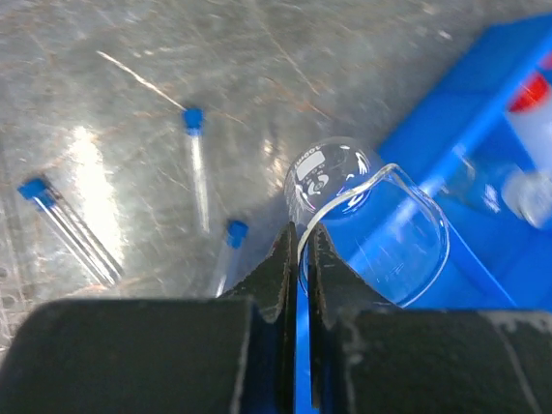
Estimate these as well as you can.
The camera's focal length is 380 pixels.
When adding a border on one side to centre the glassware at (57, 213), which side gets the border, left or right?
Left.
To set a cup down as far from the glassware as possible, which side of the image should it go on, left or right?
Right.
